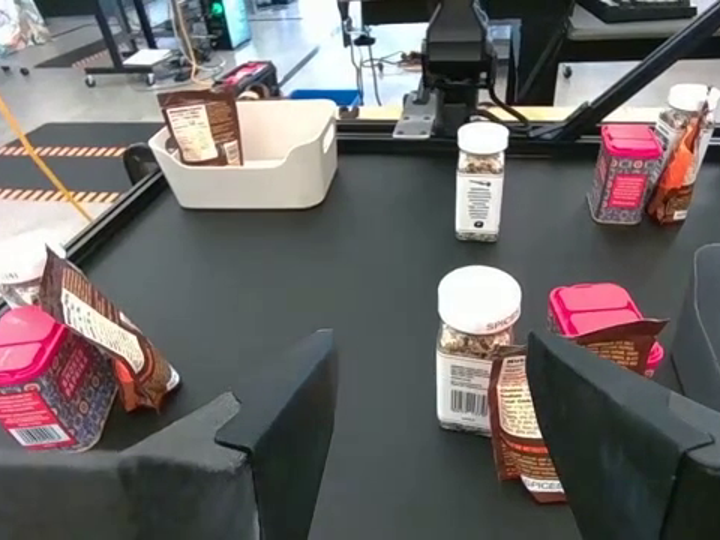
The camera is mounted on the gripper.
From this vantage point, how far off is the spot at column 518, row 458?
~263 millimeters
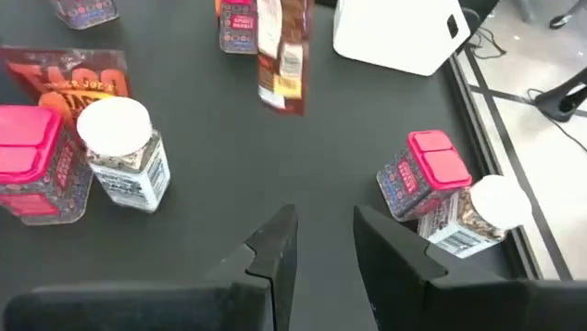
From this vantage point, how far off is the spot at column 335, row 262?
~295 millimeters
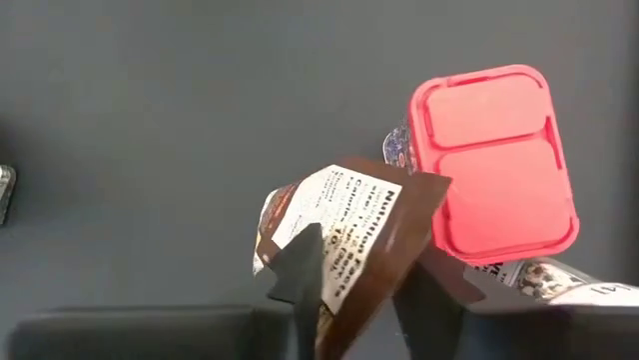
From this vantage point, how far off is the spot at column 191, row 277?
~192 millimeters
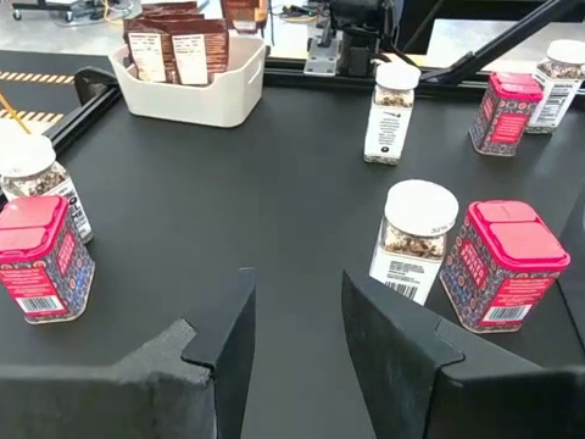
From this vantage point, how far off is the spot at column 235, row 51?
~573 millimeters
